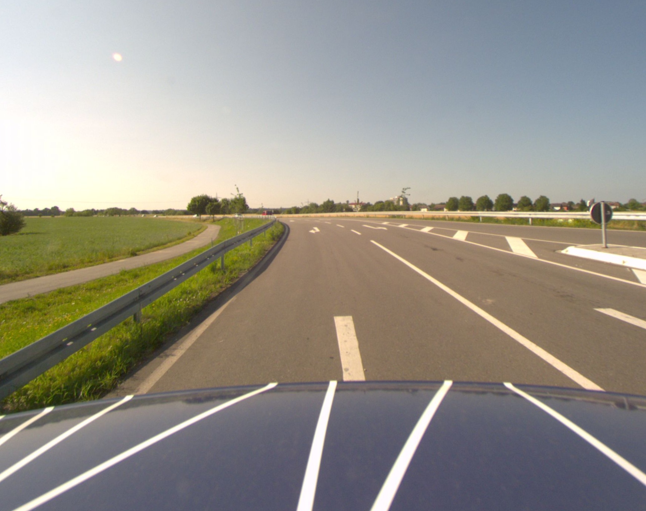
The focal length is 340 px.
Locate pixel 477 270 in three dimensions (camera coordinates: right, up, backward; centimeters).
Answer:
(374, -33, -818)

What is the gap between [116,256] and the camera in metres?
22.9

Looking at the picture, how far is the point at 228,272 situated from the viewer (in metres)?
9.08

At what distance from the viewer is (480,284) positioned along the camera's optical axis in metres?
6.89

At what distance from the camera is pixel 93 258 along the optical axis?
20.9m

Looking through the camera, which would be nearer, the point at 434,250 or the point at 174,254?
the point at 434,250

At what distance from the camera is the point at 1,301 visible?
10.5 meters

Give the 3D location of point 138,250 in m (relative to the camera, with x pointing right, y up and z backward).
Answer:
(-14.21, 0.52, -27.01)

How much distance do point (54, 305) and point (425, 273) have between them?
32.5 ft

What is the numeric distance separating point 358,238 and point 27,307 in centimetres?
1186

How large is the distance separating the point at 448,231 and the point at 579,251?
847cm

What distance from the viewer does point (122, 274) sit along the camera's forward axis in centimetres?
1402

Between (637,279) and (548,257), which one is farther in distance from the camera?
(548,257)

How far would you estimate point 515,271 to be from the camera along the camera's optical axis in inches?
312

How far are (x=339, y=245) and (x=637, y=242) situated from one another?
10.4 metres

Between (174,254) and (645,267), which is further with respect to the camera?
(174,254)

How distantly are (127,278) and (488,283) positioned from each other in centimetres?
1303

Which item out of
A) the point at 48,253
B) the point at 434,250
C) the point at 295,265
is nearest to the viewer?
the point at 295,265

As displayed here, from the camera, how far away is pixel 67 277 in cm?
1500

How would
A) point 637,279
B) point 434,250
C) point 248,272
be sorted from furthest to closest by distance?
point 434,250, point 248,272, point 637,279

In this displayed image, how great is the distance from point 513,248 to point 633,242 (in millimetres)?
4185

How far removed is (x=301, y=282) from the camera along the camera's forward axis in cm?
772

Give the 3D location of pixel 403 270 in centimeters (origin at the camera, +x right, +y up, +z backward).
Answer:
(203, -34, -856)
